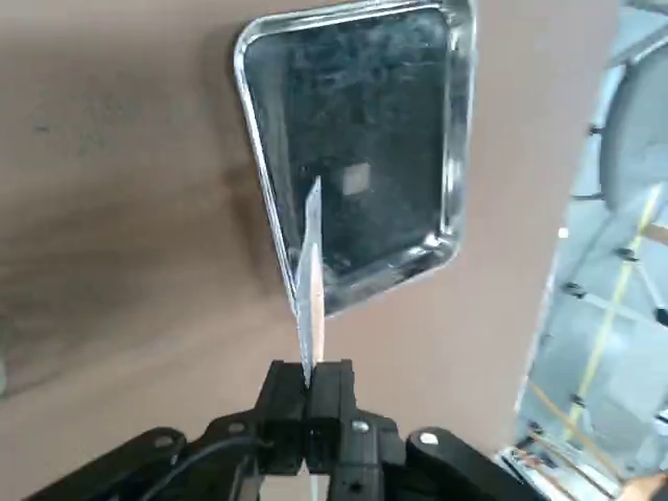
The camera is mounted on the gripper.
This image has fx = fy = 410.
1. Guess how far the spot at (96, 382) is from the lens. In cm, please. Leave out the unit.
33.8
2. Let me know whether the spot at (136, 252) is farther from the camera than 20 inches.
No.
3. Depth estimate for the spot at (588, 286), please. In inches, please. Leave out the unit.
96.2
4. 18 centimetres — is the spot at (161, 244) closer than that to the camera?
No.
